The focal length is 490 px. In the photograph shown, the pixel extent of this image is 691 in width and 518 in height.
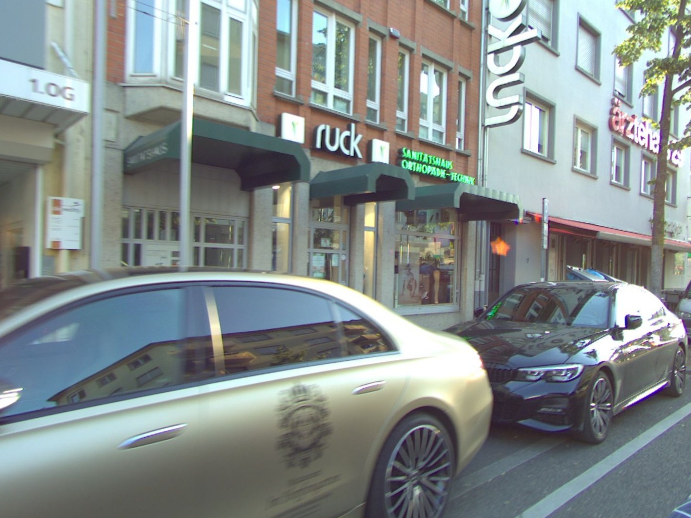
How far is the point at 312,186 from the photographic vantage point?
816 centimetres

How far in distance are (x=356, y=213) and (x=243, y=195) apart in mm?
2395

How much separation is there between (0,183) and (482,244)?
10.0 metres

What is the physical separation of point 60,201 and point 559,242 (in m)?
14.3

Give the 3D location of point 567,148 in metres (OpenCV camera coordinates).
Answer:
(6.61, -3.19, 15.57)

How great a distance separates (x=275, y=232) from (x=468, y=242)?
5172 mm

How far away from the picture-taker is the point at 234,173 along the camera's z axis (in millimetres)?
7249

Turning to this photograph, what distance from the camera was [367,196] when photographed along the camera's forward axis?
28.0 ft

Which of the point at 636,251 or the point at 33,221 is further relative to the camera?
the point at 636,251

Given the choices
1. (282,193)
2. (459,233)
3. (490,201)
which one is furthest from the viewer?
(459,233)

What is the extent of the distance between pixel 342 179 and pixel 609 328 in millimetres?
4050

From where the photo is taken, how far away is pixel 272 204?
758 cm

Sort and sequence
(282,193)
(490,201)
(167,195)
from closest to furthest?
(167,195), (282,193), (490,201)

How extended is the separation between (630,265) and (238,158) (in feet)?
58.0

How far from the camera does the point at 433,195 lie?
9.16 metres

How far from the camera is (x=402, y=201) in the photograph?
31.7 feet

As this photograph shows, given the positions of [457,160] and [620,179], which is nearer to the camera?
[457,160]

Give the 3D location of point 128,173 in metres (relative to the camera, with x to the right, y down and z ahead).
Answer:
(-2.81, -1.06, 6.09)

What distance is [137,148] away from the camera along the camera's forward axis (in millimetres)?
5674

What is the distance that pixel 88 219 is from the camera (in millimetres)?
5700

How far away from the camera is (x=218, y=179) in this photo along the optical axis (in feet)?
23.1

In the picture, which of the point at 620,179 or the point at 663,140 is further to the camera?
the point at 620,179

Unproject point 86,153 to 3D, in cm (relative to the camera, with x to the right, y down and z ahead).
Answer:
(-314, -123, 568)
